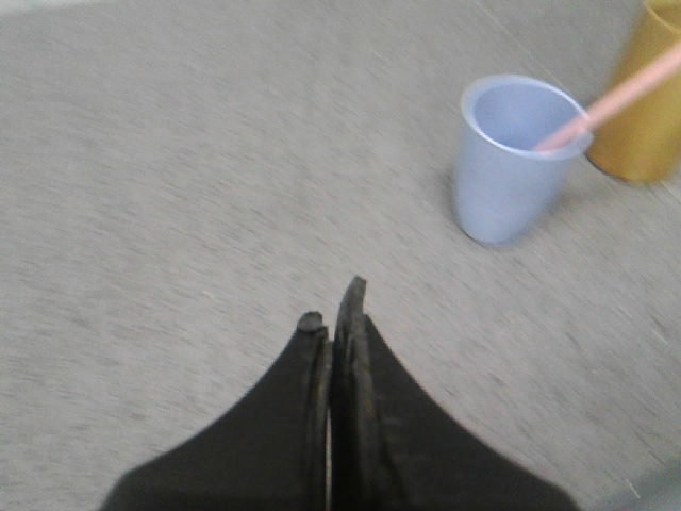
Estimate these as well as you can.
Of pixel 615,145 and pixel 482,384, pixel 615,145 is higher.
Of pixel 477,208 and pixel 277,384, pixel 277,384 is higher.
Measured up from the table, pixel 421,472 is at ten inches.
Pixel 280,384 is nine inches above the table.
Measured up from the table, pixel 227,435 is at ten inches.
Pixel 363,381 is nine inches above the table.
